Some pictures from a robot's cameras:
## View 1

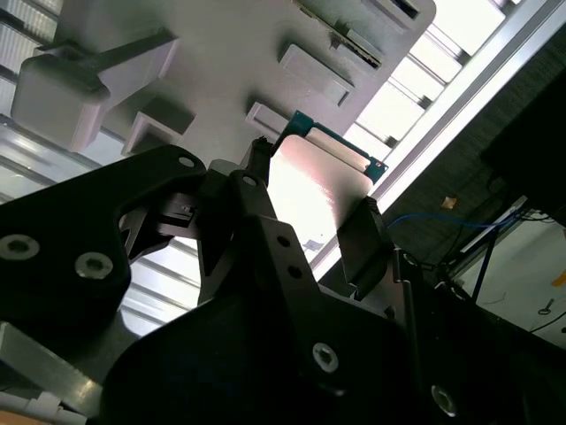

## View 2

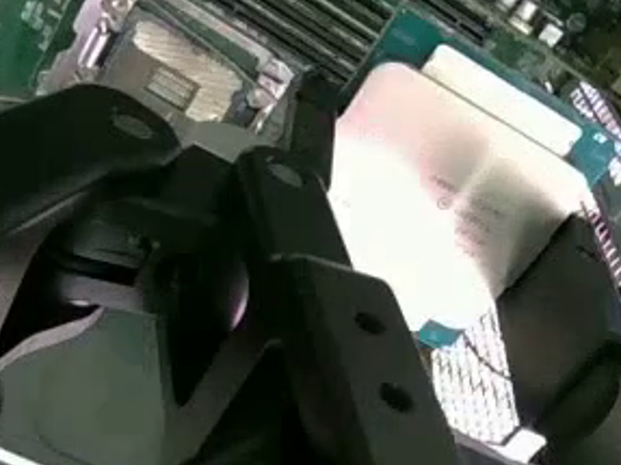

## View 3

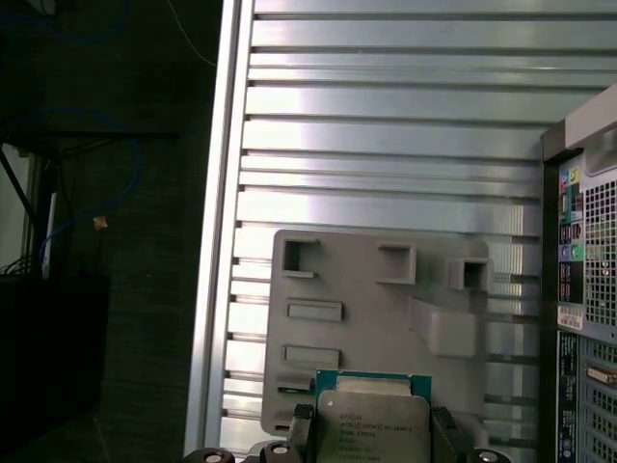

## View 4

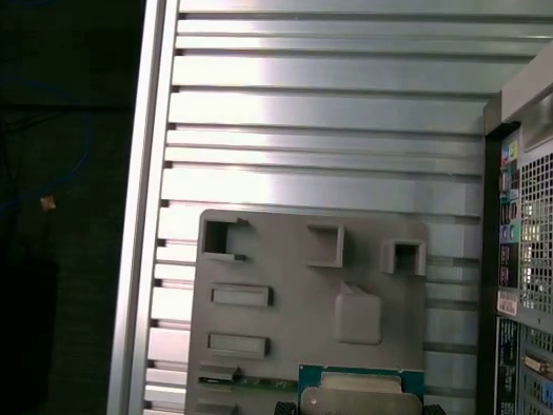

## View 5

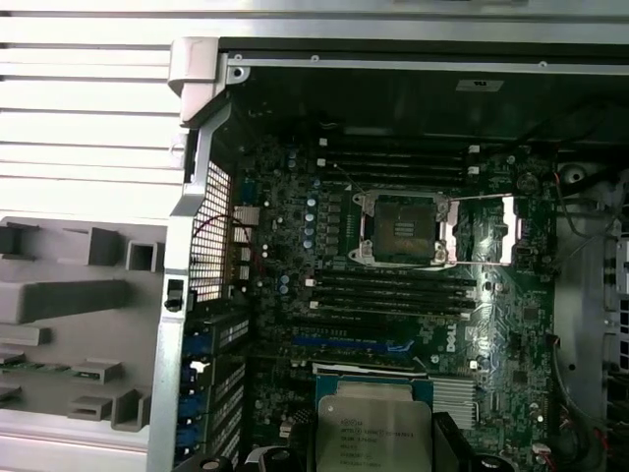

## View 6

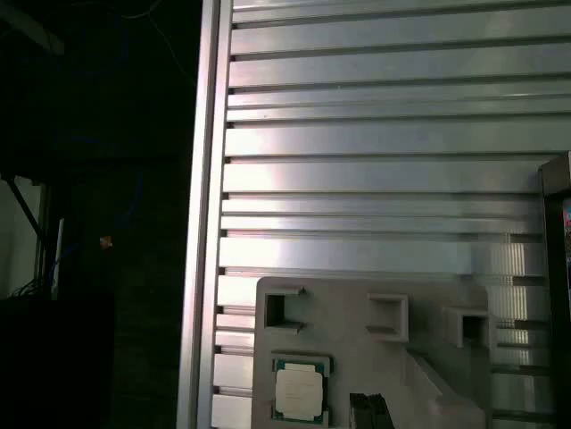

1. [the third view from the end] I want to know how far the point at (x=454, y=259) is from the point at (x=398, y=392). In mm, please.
The point at (x=454, y=259) and the point at (x=398, y=392) sit about 258 millimeters from each other.
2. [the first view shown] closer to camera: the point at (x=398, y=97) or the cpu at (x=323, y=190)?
In the comparison between the point at (x=398, y=97) and the cpu at (x=323, y=190), the closer to the camera is the cpu at (x=323, y=190).
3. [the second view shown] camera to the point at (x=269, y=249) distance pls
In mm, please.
The camera's distance to the point at (x=269, y=249) comes out to 98 millimeters.
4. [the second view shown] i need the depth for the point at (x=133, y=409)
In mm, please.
The range from the camera to the point at (x=133, y=409) is 336 millimeters.
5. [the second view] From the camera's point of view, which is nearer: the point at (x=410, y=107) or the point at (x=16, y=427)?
Comparing how far the point at (x=410, y=107) and the point at (x=16, y=427) are from the camera, the nearer is the point at (x=410, y=107).
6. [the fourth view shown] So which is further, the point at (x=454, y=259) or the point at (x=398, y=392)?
Between the point at (x=454, y=259) and the point at (x=398, y=392), the greater distance from the camera belongs to the point at (x=454, y=259).
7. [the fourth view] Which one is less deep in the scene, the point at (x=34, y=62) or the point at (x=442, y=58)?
For the point at (x=34, y=62) versus the point at (x=442, y=58), closer to the camera is the point at (x=442, y=58).
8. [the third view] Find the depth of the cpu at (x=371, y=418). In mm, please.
The z-distance from the camera to the cpu at (x=371, y=418) is 144 millimeters.
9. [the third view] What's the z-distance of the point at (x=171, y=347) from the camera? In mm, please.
The distance from the camera to the point at (x=171, y=347) is 1166 millimeters.
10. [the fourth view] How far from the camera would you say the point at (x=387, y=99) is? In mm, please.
The range from the camera to the point at (x=387, y=99) is 396 millimeters.
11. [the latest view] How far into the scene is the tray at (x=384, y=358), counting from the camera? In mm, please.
From the lens, the tray at (x=384, y=358) is about 345 millimeters away.
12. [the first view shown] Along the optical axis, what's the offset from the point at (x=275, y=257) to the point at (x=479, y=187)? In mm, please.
Relative to the point at (x=275, y=257), the point at (x=479, y=187) is further back by 1148 millimeters.
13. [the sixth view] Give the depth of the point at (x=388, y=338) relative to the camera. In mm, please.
Measured from the camera, the point at (x=388, y=338) is 320 millimeters away.
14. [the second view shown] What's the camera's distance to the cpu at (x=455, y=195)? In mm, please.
The distance from the camera to the cpu at (x=455, y=195) is 147 millimeters.
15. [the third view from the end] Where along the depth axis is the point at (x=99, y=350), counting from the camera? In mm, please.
The camera's distance to the point at (x=99, y=350) comes out to 1183 millimeters.
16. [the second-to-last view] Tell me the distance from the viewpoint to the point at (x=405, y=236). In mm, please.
In camera coordinates, the point at (x=405, y=236) has a depth of 359 millimeters.
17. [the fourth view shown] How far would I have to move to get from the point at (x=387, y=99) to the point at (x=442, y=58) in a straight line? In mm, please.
The real-world distance between the point at (x=387, y=99) and the point at (x=442, y=58) is approximately 65 millimeters.
